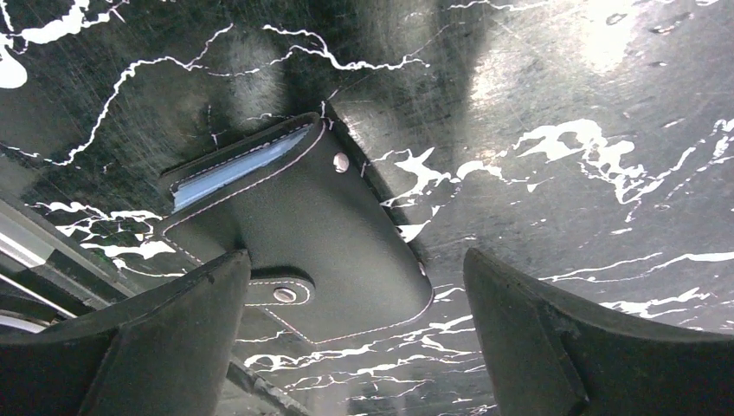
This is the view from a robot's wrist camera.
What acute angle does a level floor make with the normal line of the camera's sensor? 46°
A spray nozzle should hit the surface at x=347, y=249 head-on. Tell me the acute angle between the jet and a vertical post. 7°
